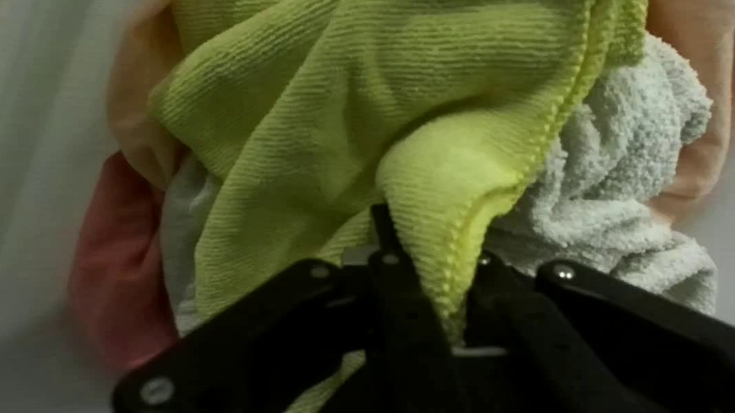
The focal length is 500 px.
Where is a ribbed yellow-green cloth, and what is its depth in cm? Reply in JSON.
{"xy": [394, 62], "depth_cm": 14.4}
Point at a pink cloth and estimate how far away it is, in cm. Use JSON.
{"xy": [117, 292], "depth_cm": 21.4}
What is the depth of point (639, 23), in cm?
13.2
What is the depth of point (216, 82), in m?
0.166
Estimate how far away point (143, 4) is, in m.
0.184
